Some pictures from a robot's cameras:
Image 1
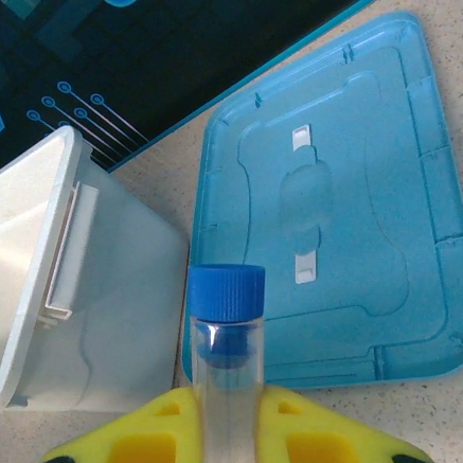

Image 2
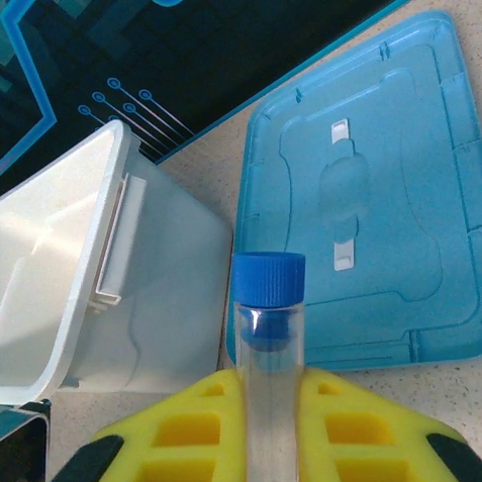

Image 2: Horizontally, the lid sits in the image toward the right.
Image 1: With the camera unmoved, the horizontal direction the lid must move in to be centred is left.
